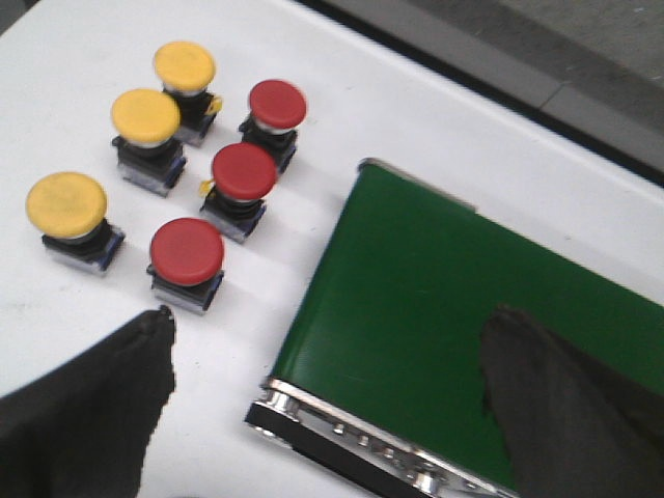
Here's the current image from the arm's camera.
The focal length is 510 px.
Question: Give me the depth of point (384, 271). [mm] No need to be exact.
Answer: I'd estimate 300 millimetres.

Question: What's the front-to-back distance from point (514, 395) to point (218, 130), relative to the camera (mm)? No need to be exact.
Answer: 286 millimetres farther.

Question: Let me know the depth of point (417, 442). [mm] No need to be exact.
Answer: Around 264 millimetres.

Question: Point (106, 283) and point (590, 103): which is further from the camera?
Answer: Point (590, 103) is farther.

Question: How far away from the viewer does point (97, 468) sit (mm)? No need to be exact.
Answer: Estimated at 83 millimetres.

